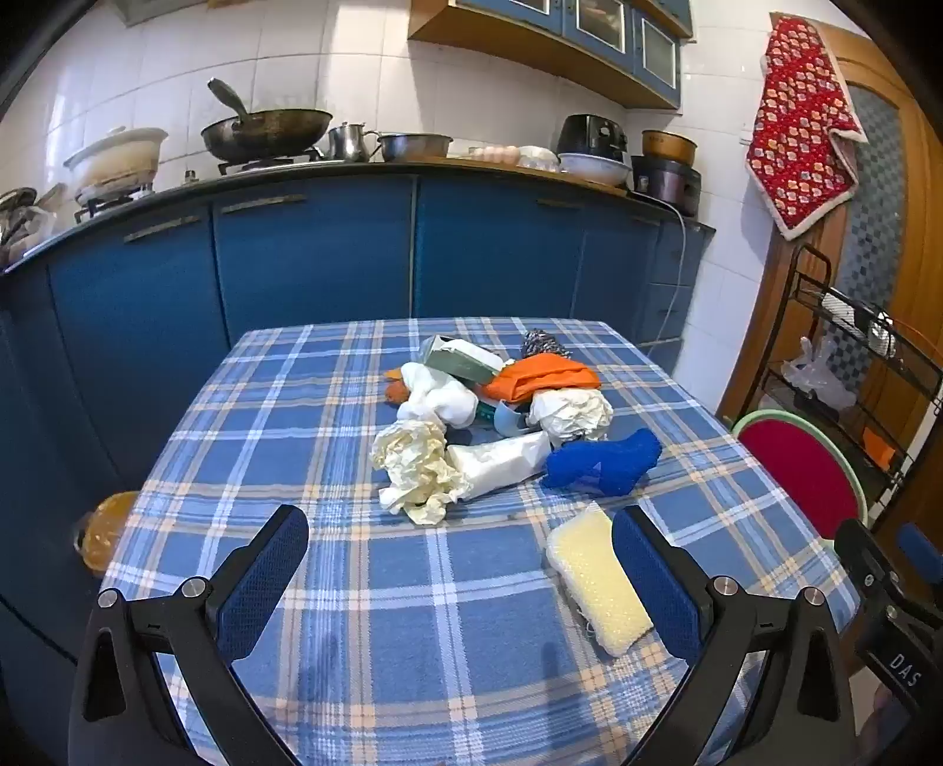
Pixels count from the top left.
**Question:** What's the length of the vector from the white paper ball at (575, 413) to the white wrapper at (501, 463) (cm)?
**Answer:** 6.9 cm.

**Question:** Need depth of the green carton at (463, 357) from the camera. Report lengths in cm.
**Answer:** 27.4 cm.

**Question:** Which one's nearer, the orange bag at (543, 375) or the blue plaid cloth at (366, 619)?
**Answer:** The blue plaid cloth.

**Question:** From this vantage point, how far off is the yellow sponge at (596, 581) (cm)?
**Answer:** 16.7 cm.

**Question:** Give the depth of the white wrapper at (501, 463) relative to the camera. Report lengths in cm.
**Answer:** 24.1 cm.

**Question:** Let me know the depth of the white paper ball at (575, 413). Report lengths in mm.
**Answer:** 261 mm.

